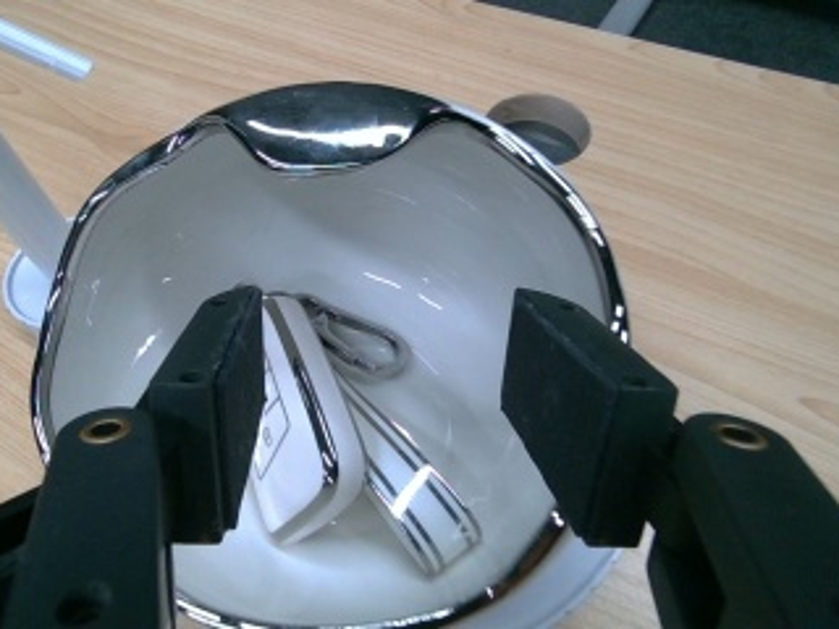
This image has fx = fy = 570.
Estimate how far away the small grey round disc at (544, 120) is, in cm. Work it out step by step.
Physical span: about 4.6 cm
Edge pixels: (511, 97), (584, 149)
Span in the image = sqrt((584 - 511)^2 + (149 - 97)^2) = 90 px
Depth = focal length * physical span / span in the image = 570 * 4.6 / 90 = 29.1 cm
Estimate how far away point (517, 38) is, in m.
0.309
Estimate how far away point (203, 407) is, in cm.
7.3
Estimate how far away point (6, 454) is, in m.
0.214
